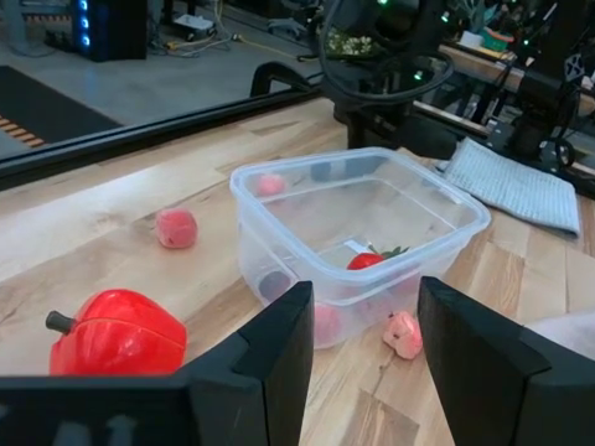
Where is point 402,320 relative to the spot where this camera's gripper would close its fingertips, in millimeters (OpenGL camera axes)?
(54, -47, -163)

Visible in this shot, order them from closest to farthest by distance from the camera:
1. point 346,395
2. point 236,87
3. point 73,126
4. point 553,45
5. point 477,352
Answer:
1. point 477,352
2. point 346,395
3. point 553,45
4. point 73,126
5. point 236,87

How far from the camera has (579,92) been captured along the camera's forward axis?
0.548 meters

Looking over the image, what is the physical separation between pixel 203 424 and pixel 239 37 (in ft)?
16.946

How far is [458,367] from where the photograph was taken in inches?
3.07

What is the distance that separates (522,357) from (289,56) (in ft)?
15.656

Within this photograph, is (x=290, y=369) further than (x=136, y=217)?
No

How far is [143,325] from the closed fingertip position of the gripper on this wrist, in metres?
0.133

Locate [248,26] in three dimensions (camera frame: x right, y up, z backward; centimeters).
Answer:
(-61.2, 249.7, -515.9)

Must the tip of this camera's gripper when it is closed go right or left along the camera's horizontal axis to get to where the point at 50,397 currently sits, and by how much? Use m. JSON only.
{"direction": "left", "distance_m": 0.040}

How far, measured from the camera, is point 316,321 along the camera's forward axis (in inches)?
9.40

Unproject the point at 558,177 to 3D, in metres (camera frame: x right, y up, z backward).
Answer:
(0.424, 0.074, -0.618)

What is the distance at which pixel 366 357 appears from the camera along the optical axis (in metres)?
0.265

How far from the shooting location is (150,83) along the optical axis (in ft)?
9.728

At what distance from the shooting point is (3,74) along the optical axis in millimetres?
2551

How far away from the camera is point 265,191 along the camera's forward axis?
0.926ft

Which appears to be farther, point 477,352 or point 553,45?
point 553,45

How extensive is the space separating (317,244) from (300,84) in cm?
40.6

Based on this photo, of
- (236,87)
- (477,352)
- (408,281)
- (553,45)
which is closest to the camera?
(477,352)

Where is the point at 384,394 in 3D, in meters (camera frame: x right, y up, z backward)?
(0.054, -0.106, -0.244)

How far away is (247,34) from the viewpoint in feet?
16.056

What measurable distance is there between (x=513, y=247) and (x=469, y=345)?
0.413 metres

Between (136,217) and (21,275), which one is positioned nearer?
(21,275)

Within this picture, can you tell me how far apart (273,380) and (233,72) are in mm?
3857

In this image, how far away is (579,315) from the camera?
1.076 ft

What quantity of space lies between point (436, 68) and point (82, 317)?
1.235 ft

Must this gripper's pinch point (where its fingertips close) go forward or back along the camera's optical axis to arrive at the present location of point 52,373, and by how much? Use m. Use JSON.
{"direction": "forward", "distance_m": 0.083}
